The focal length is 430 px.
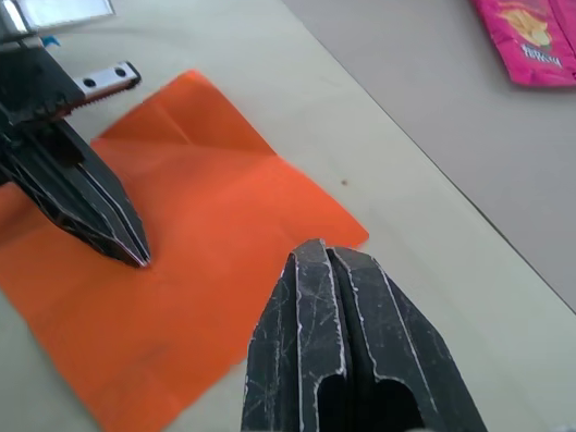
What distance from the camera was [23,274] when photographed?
19.2cm

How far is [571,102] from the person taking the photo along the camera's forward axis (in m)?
0.293

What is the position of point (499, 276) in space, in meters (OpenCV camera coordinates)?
(0.106, 0.031, 0.211)

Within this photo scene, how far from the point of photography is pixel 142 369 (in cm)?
17.1

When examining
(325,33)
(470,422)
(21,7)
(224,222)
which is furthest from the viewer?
(325,33)

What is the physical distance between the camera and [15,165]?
174 millimetres

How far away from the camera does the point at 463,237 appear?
220 millimetres

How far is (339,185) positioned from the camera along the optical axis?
0.743 feet

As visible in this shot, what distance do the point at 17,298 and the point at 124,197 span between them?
62mm

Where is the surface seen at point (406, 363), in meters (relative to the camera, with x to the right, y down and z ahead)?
(0.017, 0.021, 0.061)

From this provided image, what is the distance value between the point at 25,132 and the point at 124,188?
0.049 metres

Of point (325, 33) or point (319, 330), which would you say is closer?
point (319, 330)

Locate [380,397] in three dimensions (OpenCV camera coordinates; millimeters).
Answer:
(13, 25, 59)

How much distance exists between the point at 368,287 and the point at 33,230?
0.187 m

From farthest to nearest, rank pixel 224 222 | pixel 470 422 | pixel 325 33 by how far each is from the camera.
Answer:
pixel 325 33
pixel 224 222
pixel 470 422

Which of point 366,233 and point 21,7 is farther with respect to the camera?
point 366,233

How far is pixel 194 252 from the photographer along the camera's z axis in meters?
0.197

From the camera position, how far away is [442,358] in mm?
63

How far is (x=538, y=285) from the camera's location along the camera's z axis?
8.30 inches

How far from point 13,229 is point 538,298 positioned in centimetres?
25.6

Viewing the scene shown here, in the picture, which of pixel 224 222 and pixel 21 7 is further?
pixel 224 222

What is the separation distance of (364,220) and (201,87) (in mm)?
118

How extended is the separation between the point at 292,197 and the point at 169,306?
80 mm
